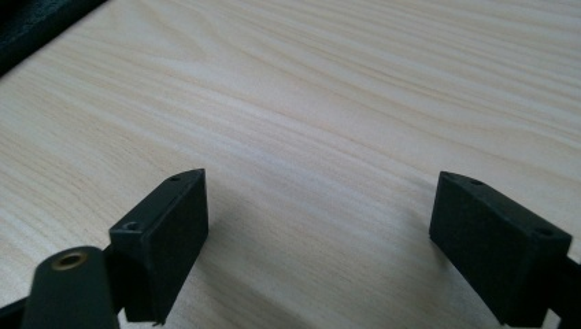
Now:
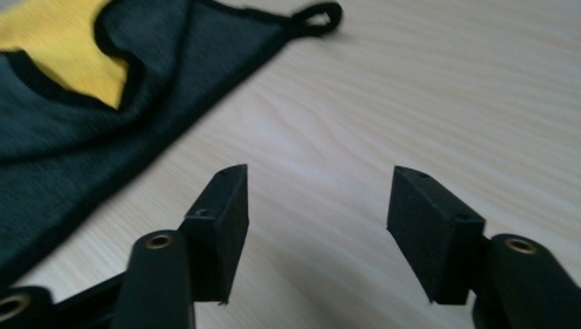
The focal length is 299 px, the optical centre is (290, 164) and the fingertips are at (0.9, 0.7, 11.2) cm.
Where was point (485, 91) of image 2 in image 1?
out of view
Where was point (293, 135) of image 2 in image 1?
[173, 34]
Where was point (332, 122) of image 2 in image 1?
[216, 20]
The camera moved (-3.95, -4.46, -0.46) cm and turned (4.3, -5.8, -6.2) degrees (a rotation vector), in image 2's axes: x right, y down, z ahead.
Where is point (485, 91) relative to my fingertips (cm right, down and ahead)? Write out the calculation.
Same point in image 1: out of view, so can't triangulate
Depth by eye: about 18.4 cm
Right of the camera: about 12.2 cm
Down from the camera: about -4.5 cm
From the fingertips = (right, down, depth) - fingertips = (12.2, -4.5, 18.4) - (0.9, 0.7, 11.2) = (11.3, -5.2, 7.2) cm
Between the fingers? no
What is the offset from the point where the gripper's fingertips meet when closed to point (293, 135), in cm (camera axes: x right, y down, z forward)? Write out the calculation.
Same point in image 1: (173, 34)
Lens distortion: small
Corrected for the turn = (173, 34) rotated by (-4.3, 5.8, 6.2) degrees = (222, 54)
Parallax in y = 54 - 135 = -81 px
Pixels from centre = 54 - 164 = -110 px
Depth = (focal length * move down - pixels from centre * move ahead) / parallax = (299 * (-4.46) - (-110) * (-0.46)) / (-81) = (-1333.54 - 50.6) / (-81) = -1384.14 / (-81) = 17.1 cm
Right of the camera = (x - centre x) * depth / focal length = (293 - 290) * 17.1 / 299 = 0.2 cm
Down from the camera = (y - centre y) * depth / focal length = (135 - 164) * 17.1 / 299 = -1.7 cm
From the fingertips = (right, down, depth) - fingertips = (0.2, -1.7, 17.1) - (0.9, 0.7, 11.2) = (-0.7, -2.4, 5.9) cm
Between the fingers? no
